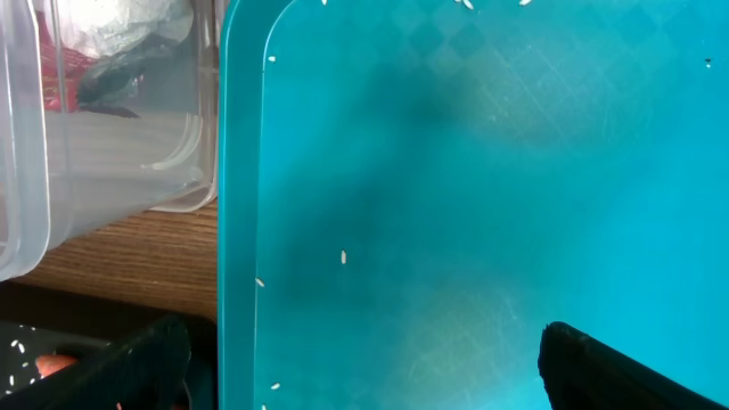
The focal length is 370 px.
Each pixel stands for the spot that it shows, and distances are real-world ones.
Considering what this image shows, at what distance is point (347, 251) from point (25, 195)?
12.5 cm

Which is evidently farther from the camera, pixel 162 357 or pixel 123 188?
pixel 123 188

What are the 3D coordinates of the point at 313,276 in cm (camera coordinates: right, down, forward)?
(-2.7, 3.6, 19.3)

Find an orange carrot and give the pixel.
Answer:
[48,367]

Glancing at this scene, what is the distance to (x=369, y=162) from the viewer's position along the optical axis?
0.578 ft

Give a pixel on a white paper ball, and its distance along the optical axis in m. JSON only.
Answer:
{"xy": [120, 23], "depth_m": 0.138}

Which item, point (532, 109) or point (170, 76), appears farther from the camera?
point (170, 76)

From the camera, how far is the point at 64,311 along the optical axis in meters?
0.226

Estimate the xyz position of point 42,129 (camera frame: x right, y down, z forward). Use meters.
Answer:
(-0.080, -0.019, 0.091)

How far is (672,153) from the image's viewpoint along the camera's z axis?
15.0cm

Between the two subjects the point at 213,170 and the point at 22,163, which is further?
the point at 213,170

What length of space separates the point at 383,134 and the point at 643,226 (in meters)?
0.120

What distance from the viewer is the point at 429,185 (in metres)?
0.172

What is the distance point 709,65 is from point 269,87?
0.602ft

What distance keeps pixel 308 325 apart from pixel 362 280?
0.041m

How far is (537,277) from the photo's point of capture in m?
0.171

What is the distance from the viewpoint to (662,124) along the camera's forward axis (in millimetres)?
149

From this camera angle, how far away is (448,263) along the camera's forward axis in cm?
17.8

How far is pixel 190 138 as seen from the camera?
18.9 cm
